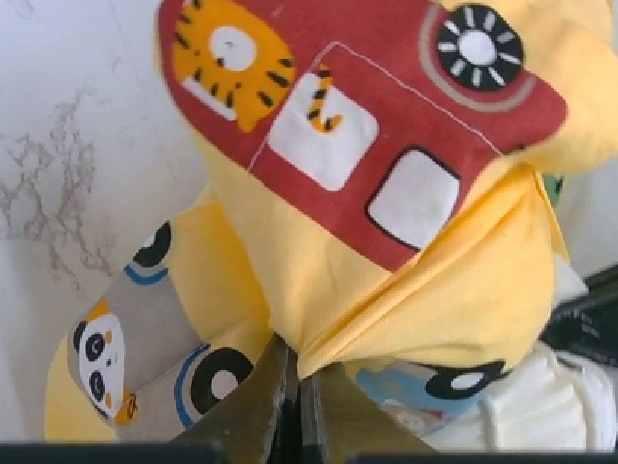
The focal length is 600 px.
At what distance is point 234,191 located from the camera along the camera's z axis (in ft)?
0.403

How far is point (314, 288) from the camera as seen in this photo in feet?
0.394

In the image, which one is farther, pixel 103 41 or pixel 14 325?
pixel 103 41

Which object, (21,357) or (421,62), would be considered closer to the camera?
(421,62)

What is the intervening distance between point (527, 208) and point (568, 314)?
0.085 metres

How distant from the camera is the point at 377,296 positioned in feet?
0.395

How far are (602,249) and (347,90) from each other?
17.67 inches

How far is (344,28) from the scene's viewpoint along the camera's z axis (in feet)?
0.386

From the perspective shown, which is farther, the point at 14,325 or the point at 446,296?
the point at 14,325

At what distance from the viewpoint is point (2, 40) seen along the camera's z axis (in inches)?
11.89

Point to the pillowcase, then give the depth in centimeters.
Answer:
(418, 175), 11.7 centimeters

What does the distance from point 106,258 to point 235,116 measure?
201 mm

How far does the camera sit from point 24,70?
0.304 meters

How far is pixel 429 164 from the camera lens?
0.383 feet

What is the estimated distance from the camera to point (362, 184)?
0.383 feet

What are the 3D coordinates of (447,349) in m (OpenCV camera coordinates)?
(0.032, 0.027, 0.136)

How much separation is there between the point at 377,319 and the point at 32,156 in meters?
0.231

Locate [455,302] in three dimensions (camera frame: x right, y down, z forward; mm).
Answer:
(32, 15, 129)
